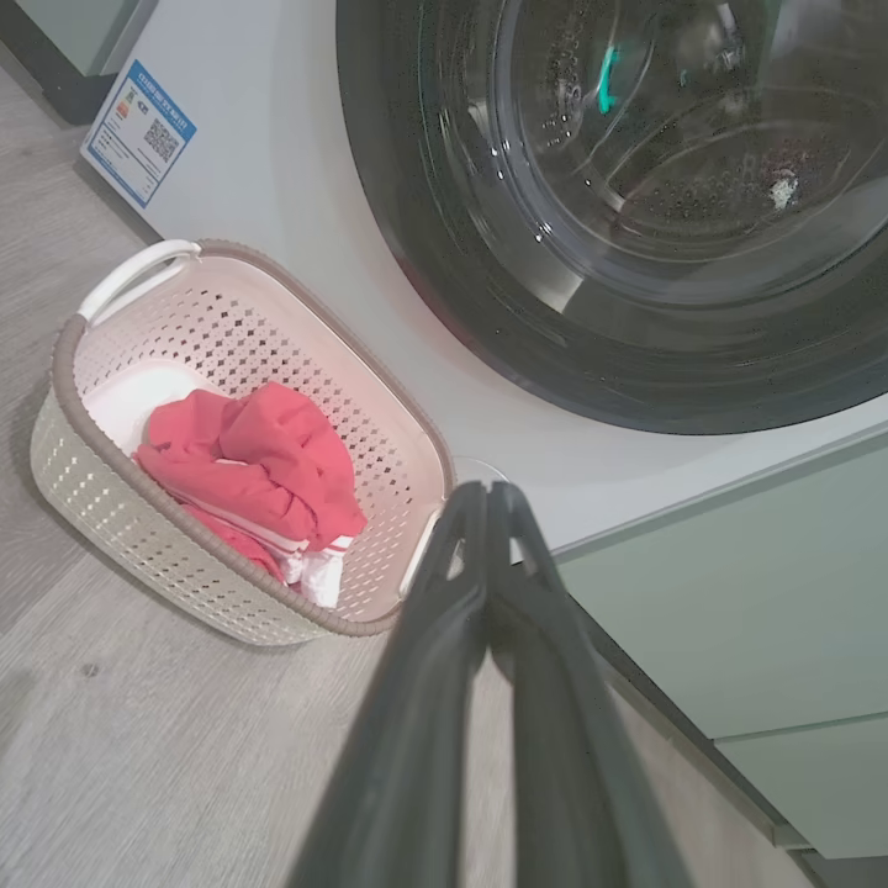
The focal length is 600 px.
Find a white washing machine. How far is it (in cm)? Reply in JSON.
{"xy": [699, 232], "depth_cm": 47.9}
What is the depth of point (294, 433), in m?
0.517
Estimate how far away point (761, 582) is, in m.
0.680
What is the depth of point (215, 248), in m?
0.470
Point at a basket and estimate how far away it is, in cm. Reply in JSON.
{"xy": [201, 316], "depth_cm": 52.6}
